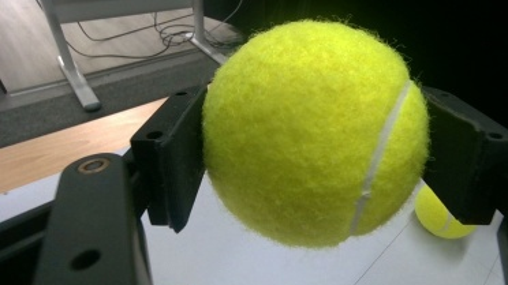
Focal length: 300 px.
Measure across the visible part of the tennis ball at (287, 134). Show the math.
Real size: about 6.7 cm
Edge pixels: (204, 134), (428, 134)
Size in the image = 428 - 204 = 224 px
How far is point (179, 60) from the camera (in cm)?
185.6
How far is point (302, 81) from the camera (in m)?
0.076
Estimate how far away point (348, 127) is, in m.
0.075
